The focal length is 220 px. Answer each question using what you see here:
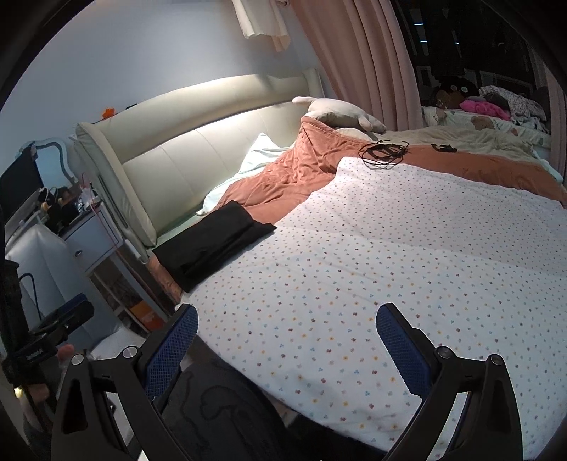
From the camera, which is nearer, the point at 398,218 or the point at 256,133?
the point at 398,218

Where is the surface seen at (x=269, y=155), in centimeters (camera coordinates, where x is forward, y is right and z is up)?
(115.4, -9.1, 49.6)

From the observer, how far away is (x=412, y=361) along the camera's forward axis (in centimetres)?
6.7

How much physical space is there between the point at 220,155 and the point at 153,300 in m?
0.853

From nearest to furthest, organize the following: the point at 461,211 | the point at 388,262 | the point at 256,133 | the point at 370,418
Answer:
the point at 370,418
the point at 388,262
the point at 461,211
the point at 256,133

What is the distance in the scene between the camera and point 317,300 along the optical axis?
33.2 centimetres

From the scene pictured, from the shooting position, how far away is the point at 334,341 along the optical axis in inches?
10.56

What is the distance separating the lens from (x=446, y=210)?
16.76 inches

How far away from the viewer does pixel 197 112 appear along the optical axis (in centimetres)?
104.6

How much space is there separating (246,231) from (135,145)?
85.4 centimetres

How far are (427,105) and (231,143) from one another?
1.492 metres

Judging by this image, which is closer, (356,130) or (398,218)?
(398,218)

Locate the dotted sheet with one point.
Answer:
(372, 255)

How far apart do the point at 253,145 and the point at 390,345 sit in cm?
131.3

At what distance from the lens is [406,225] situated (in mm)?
422

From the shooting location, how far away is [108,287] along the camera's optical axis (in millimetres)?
783

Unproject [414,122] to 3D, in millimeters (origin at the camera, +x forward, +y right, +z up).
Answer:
(1050, 814, 766)

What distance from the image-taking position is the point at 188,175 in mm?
1032
